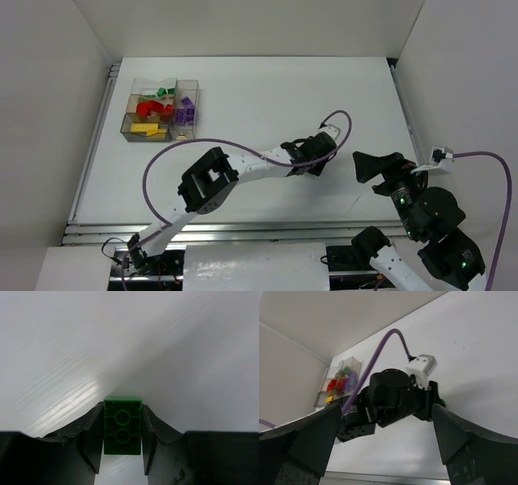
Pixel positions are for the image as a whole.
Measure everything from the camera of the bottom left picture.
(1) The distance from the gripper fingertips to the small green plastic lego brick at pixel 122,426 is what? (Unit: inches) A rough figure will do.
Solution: 1 inch.
